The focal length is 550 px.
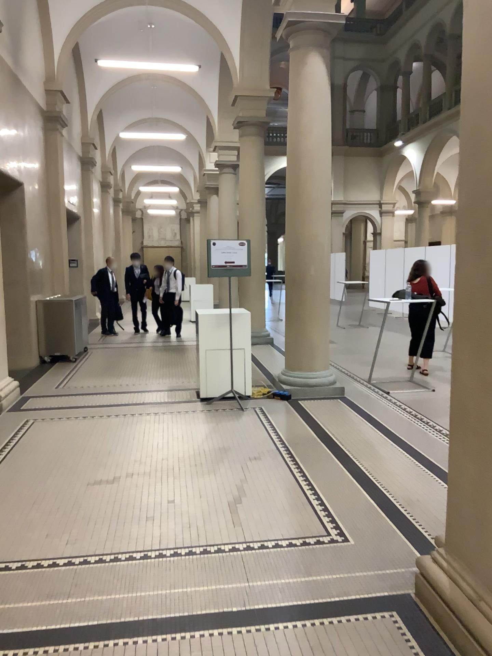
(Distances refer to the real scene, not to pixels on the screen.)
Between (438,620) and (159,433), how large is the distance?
3099 millimetres

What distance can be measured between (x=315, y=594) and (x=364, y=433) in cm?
243

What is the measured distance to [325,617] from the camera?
2406 millimetres

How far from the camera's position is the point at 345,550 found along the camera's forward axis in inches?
115

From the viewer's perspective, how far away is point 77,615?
2.42 meters

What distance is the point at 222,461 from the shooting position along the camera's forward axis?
14.0 ft

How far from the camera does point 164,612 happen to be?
2436 millimetres

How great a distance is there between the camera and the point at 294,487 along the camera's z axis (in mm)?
3760

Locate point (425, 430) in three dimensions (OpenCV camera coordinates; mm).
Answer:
(1612, 980, 4871)

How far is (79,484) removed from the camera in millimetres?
3807

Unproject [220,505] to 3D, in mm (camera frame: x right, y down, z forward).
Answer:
(-157, 1176, 3484)

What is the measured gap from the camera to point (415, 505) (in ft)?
11.3

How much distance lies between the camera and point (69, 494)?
364 cm

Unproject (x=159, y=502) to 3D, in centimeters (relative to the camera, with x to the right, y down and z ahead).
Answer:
(-56, 117, 352)

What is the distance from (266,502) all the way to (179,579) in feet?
3.17
